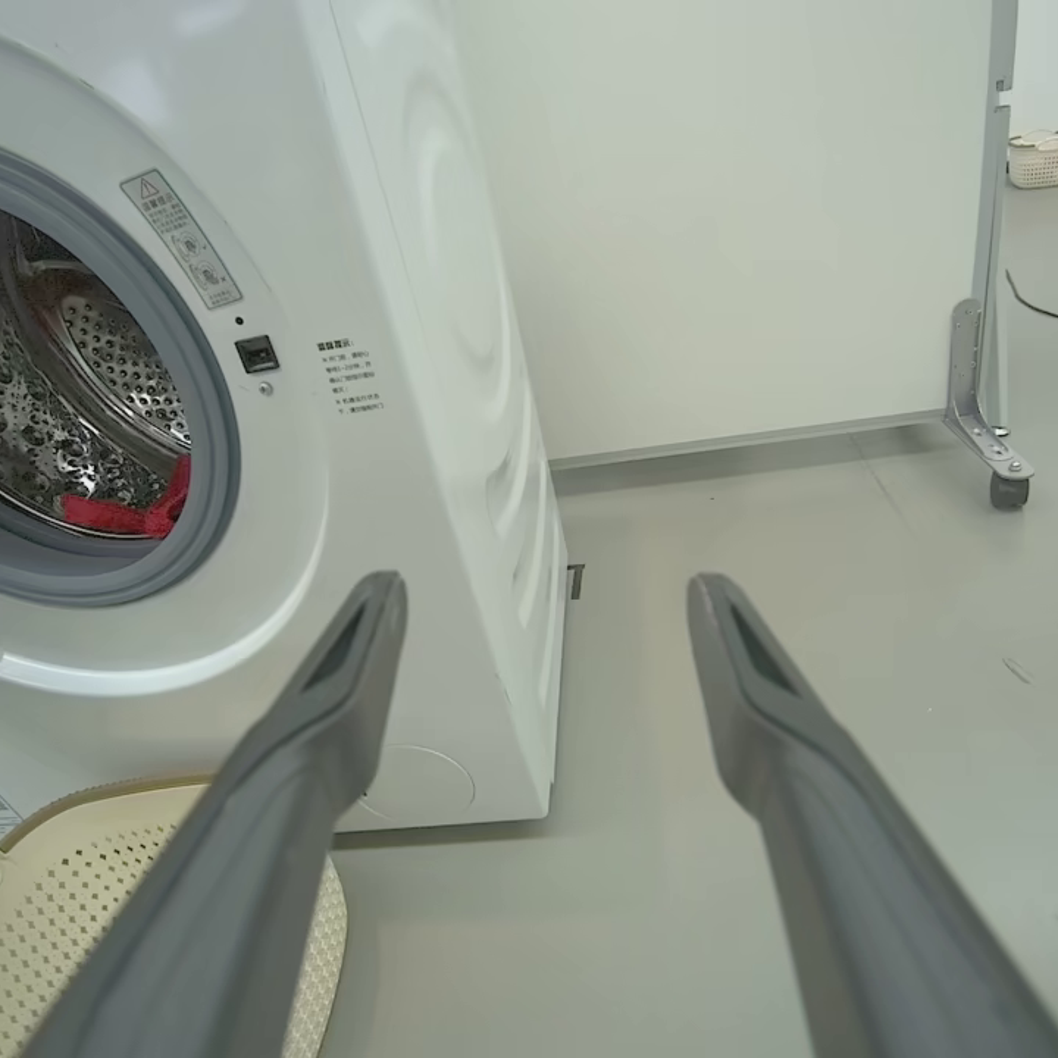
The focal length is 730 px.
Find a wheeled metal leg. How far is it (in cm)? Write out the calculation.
Location: (1010, 482)
Edges: (952, 326), (1007, 509)
Apparent span = sqrt((1007 - 952)^2 + (509 - 326)^2) = 191 px
Real span ≈ 24.3 cm
Distance = focal length * real span / apparent span = 730 * 24.3 / 191 = 92.9 cm
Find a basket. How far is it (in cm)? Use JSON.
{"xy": [1042, 152], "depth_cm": 205.4}
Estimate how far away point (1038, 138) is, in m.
2.11
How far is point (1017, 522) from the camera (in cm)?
85.1
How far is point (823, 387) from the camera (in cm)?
97.6
